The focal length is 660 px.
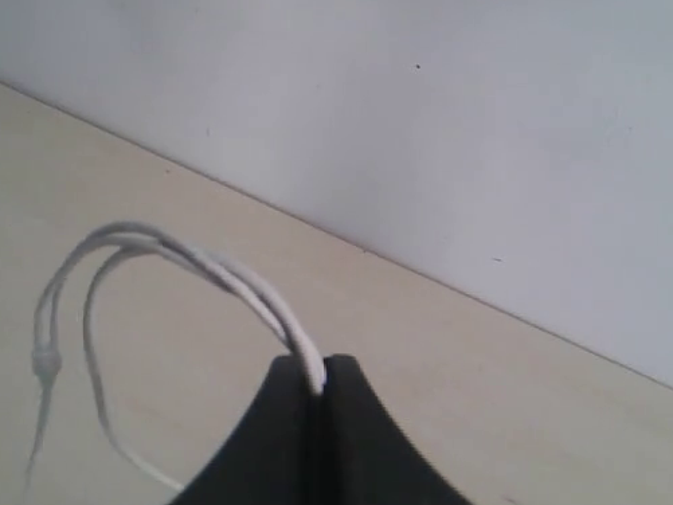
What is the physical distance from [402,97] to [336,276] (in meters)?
0.16

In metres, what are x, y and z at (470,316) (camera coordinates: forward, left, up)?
(0.524, -0.104, -0.049)

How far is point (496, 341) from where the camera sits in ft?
1.67

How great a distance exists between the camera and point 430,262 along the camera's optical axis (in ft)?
1.75

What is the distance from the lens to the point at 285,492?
0.08m

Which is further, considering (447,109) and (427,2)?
(447,109)

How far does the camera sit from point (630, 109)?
386mm

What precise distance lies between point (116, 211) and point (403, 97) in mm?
255

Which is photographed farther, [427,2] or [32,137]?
[32,137]

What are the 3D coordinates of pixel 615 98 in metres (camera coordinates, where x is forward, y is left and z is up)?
(0.386, -0.160, 0.089)

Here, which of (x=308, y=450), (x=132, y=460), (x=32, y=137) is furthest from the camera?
(x=32, y=137)

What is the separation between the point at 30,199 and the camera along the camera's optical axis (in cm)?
53.1

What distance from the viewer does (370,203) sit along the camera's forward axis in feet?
1.71

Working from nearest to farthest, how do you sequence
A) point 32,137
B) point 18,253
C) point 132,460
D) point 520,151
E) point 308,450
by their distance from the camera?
point 308,450
point 132,460
point 520,151
point 18,253
point 32,137

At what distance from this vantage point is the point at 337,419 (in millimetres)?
93

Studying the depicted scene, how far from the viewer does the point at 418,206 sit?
50.2 cm

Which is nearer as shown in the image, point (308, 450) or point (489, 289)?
point (308, 450)

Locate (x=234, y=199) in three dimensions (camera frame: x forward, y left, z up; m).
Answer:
(0.578, 0.090, 0.047)

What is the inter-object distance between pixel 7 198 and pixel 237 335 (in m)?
0.23

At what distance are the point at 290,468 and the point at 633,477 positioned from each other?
0.43 meters

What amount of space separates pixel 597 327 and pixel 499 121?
6.96 inches

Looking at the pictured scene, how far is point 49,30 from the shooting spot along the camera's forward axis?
56.2 centimetres

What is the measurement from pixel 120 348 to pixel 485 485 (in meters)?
0.25
